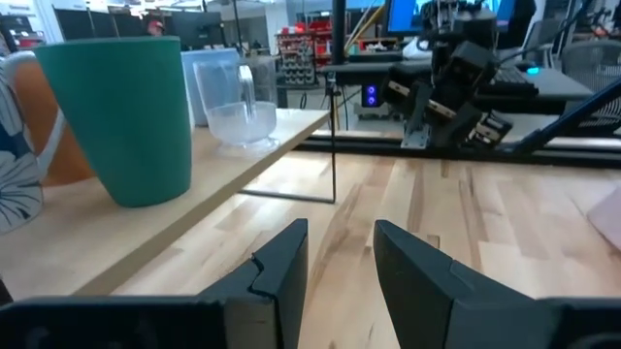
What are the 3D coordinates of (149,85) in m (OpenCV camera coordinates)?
(-0.093, -0.052, 0.179)

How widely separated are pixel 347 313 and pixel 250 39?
4.945 meters

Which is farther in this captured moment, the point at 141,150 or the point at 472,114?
the point at 472,114

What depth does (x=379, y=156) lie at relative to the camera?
2.212 feet

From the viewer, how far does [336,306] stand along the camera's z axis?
0.302m

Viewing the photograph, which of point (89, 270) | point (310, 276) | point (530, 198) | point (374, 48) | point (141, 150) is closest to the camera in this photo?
point (89, 270)

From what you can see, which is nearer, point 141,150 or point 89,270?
point 89,270

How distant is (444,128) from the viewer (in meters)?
0.412

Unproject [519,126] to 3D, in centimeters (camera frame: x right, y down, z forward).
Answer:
(56.7, -14.0, 85.6)

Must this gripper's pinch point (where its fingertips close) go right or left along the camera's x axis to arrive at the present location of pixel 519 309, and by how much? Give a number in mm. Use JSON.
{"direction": "right", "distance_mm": 17}

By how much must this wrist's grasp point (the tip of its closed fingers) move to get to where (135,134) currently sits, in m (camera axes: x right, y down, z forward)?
(-0.115, -0.045, 0.075)

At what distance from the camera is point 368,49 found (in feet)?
3.999

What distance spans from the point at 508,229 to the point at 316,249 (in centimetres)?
25.0

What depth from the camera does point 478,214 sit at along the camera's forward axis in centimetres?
43.9

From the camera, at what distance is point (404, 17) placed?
900 mm

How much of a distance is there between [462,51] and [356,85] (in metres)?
0.715

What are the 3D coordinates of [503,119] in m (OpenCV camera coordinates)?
(0.258, -0.079, 0.424)

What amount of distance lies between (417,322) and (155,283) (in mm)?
355

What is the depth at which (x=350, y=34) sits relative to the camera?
119.8 centimetres

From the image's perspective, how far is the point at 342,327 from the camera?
281 millimetres

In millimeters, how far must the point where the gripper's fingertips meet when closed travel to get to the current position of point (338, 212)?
363

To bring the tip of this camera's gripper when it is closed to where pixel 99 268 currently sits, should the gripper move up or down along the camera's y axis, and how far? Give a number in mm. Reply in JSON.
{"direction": "down", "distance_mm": 25}

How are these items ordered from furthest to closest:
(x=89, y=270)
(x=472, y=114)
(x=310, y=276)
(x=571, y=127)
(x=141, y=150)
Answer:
1. (x=571, y=127)
2. (x=472, y=114)
3. (x=310, y=276)
4. (x=141, y=150)
5. (x=89, y=270)

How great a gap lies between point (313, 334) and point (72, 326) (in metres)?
0.270

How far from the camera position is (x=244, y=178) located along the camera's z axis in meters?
0.256

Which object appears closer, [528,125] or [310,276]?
[310,276]

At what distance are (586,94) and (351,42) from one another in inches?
29.19
